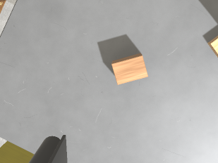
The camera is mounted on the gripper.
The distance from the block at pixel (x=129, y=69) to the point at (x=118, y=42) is 5.8 cm.
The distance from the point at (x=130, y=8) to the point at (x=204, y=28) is 12.3 cm.
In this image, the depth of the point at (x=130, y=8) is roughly 40.2 cm.
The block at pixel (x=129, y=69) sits 38.1 cm from the camera.
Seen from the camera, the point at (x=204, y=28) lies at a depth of 40.0 cm.
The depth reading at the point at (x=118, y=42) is 41.4 cm.
